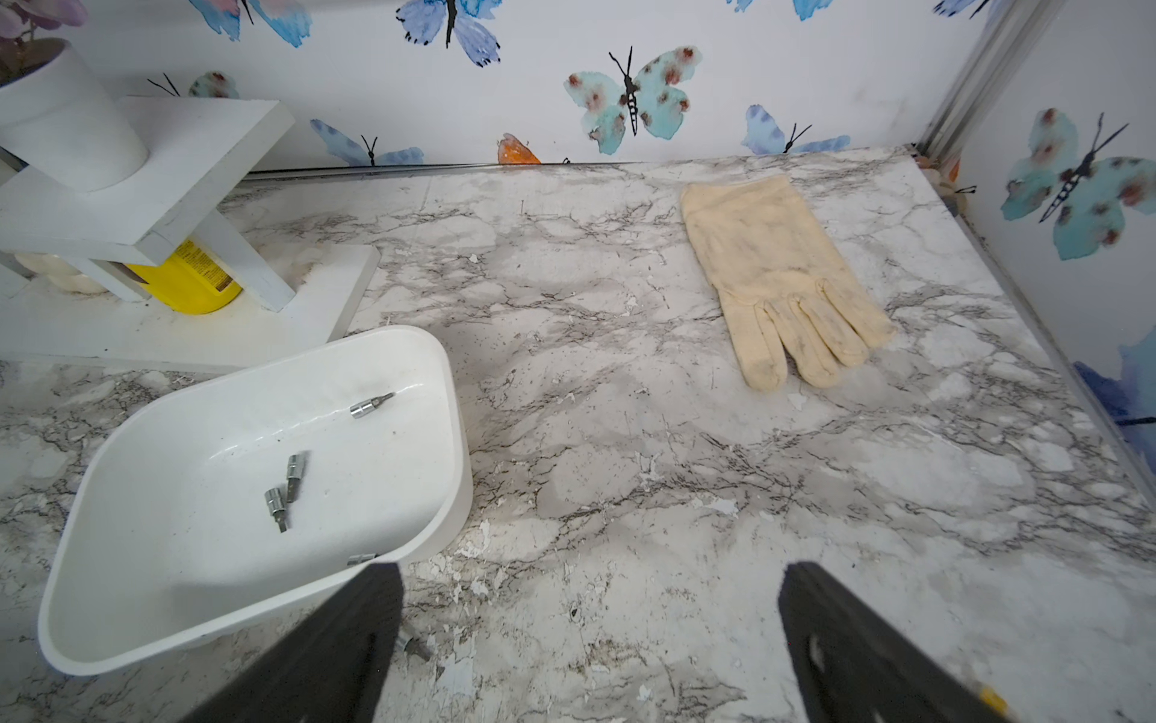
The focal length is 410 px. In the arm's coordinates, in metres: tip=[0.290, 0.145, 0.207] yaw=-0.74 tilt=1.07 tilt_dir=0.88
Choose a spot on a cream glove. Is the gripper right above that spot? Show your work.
Cream glove: at (792, 297)
Going straight down, the gripper lands at: (606, 633)
Offset right in the image ≈ 0.177 m
Offset up in the image ≈ 0.243 m
Image right, in the arm's axes = (cos(yaw), sin(yaw)) = (cos(-0.74), sin(-0.74)) = (0.738, -0.674)
Image up, in the arm's axes = (-sin(yaw), cos(yaw)) = (0.674, 0.738)
Move = offset right × image right + offset up × image up = 0.177 × (0.738, -0.674) + 0.243 × (0.674, 0.738) = (0.294, 0.060) m
Target = tip + move = (0.290, 0.145) + (0.294, 0.060) = (0.584, 0.205) m
Distance to move = √(0.294² + 0.060²) = 0.300 m
Lined up (within 0.02 m)? 0.300 ≥ 0.02, so no
